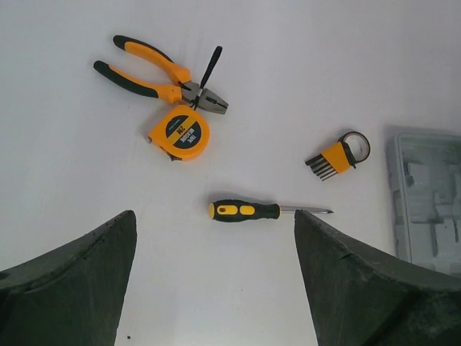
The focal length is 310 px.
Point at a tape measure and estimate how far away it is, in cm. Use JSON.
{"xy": [182, 134], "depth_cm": 35.5}
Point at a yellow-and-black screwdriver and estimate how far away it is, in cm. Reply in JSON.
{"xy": [226, 211], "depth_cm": 34.2}
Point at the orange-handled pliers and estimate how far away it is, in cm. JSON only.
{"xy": [183, 90], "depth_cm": 37.0}
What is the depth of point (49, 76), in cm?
36.2
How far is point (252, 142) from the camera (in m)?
0.389
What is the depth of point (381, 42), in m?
0.456
